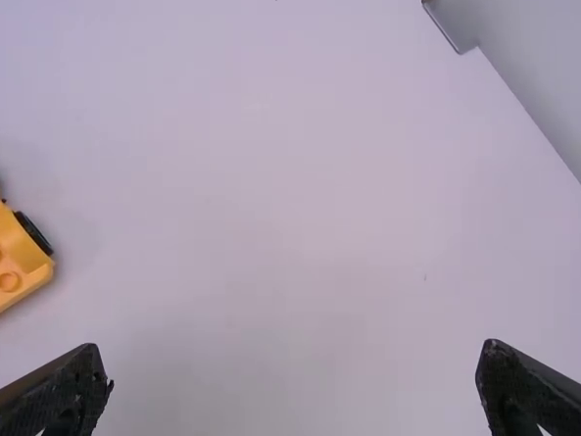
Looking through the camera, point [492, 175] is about 32.2 centimetres away.
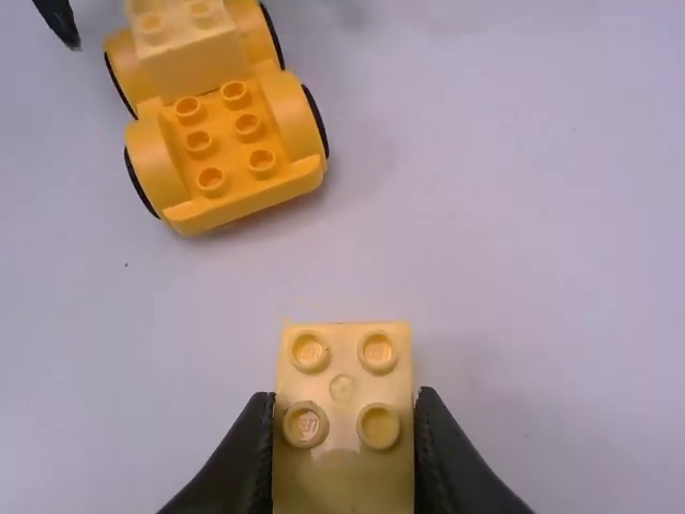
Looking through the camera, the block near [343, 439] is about 8.8 centimetres away.
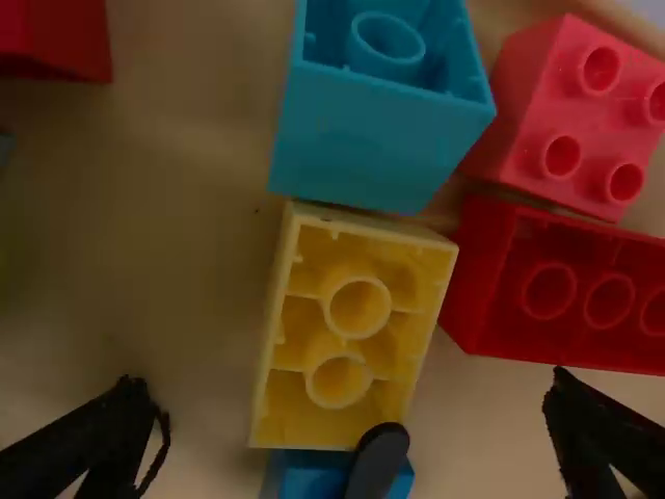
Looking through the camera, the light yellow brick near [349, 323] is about 8.3 centimetres away.
